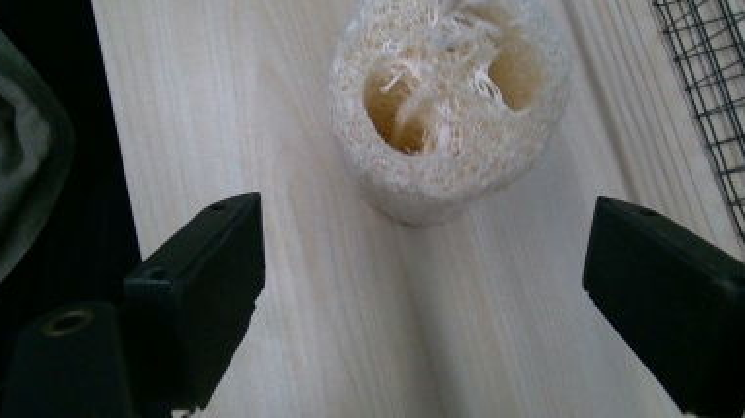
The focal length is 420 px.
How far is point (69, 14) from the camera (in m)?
0.30
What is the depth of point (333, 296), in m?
0.18
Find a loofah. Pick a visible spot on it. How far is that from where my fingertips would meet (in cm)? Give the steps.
Where the fingertips would meet: at (415, 209), depth ≈ 11.2 cm
Loofah: at (450, 74), depth ≈ 10.4 cm
Ahead = object depth - fingertip depth = 10.4 - 11.2 = -0.8 cm
Right of the fingertips ≈ 0.8 cm
Down from the fingertips ≈ -3.3 cm
Distance = √(ahead² + right² + down²) = √((-0.8)² + 0.8² + (-3.3)²) = 3.5 cm
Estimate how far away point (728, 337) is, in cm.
6.3
